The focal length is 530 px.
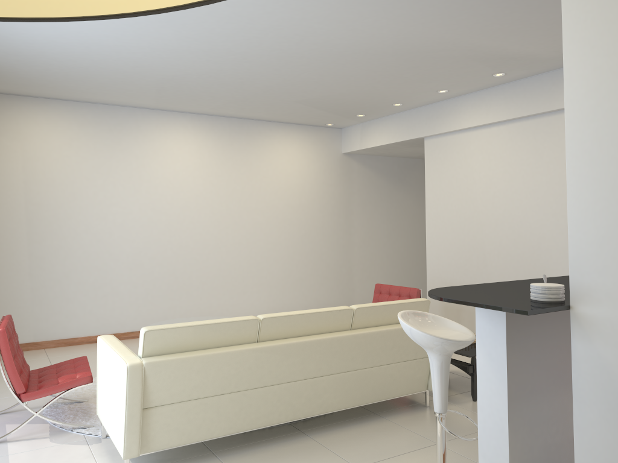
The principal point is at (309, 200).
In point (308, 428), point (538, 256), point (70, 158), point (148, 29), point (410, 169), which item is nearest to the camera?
point (308, 428)

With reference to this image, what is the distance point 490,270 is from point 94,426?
4.68 m

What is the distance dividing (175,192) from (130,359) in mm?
4658

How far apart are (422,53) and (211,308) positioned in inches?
188

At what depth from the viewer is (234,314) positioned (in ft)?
26.4

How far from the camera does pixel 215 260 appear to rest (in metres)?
7.94

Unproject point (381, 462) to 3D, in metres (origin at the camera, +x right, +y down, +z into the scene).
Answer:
(0.47, 1.70, 3.47)

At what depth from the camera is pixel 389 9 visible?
4.11 metres

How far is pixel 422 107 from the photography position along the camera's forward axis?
7.52m

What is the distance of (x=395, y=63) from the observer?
5.50 metres

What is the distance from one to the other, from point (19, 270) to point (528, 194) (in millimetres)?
6199

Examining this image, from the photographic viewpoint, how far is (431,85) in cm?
638

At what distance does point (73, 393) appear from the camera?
16.0 feet

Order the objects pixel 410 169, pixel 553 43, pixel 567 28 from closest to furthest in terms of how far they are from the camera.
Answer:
pixel 567 28 < pixel 553 43 < pixel 410 169

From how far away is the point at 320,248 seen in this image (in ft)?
29.2

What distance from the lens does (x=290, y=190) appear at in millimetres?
8650

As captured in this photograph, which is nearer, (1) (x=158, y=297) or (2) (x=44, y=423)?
(2) (x=44, y=423)

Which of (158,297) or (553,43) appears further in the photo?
(158,297)

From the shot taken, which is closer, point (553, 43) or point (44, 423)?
point (44, 423)

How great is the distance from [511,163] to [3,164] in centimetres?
616

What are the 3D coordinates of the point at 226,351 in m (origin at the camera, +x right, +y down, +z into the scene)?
(-0.53, 0.97, 3.44)

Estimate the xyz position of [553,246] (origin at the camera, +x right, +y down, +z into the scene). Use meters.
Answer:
(2.68, 0.51, 5.84)

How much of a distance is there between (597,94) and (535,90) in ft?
13.7
